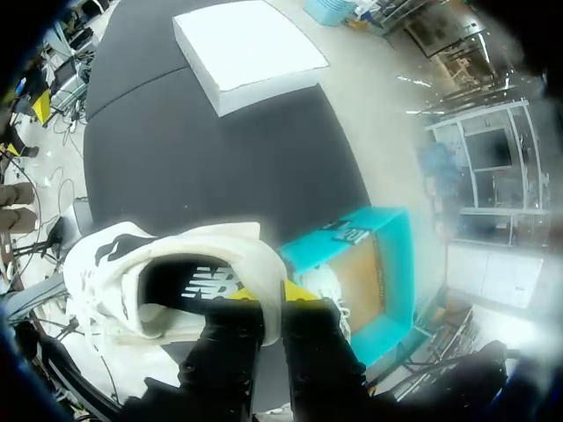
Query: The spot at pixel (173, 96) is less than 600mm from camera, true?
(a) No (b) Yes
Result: b
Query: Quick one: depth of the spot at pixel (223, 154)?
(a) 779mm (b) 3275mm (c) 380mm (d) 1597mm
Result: c
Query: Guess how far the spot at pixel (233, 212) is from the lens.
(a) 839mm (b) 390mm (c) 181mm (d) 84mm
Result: b
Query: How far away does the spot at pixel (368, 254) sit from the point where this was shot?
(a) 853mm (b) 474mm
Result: b
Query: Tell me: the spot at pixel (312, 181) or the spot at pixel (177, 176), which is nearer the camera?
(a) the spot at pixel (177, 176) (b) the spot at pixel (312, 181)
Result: a
